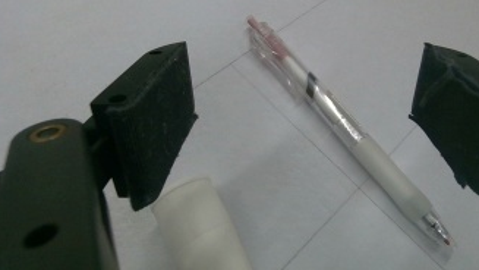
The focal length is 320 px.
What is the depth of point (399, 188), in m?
0.137
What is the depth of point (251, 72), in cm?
17.0
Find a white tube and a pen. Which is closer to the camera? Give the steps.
White tube: pixel (197, 229), depth ≈ 11.0 cm
Pen: pixel (413, 203), depth ≈ 13.4 cm
Compare the depths: 11.0 < 13.4
Closer to the camera: white tube
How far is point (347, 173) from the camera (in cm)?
14.2
